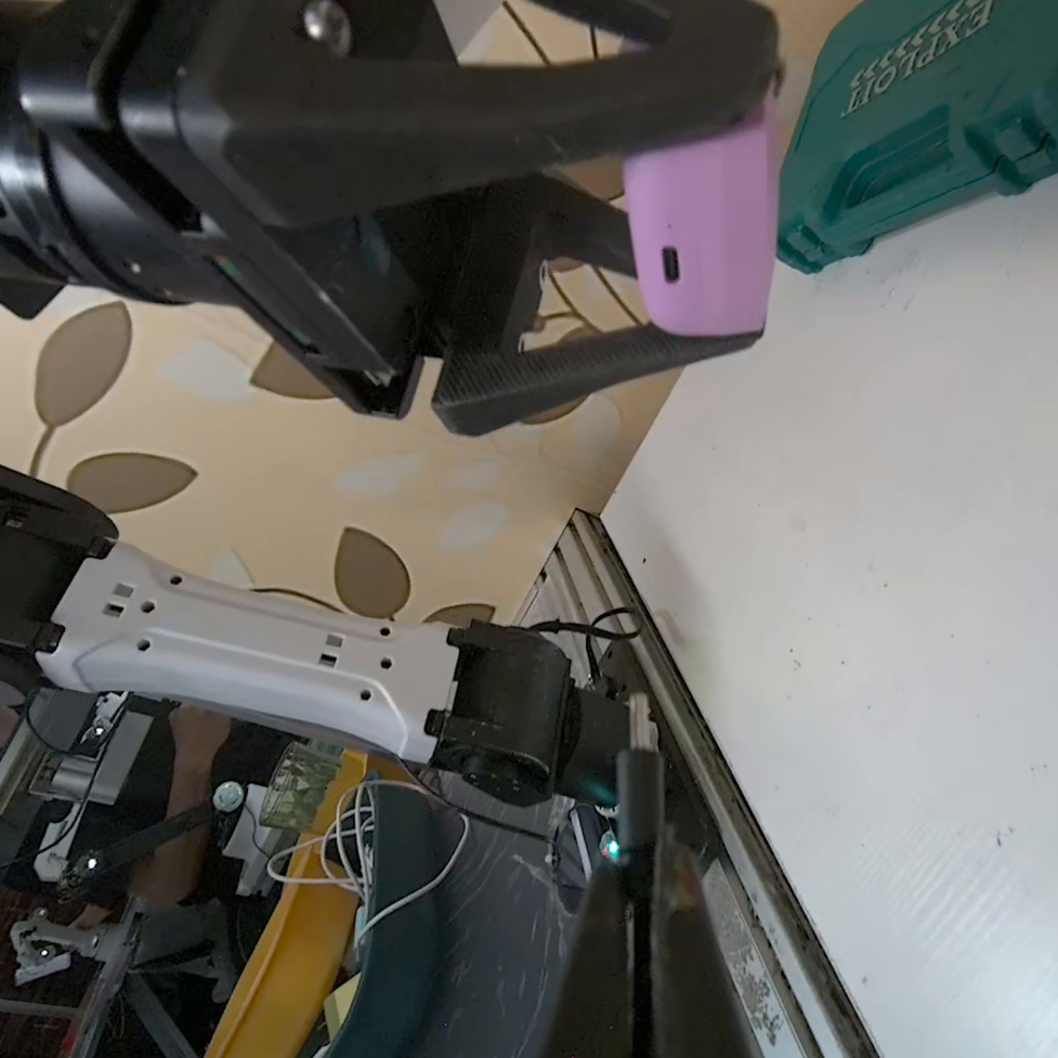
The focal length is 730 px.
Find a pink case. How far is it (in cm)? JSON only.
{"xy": [702, 191], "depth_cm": 12.1}
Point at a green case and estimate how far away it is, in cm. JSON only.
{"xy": [983, 74], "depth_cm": 38.5}
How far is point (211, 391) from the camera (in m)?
0.643
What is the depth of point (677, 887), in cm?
8.7
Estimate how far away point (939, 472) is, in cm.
37.0
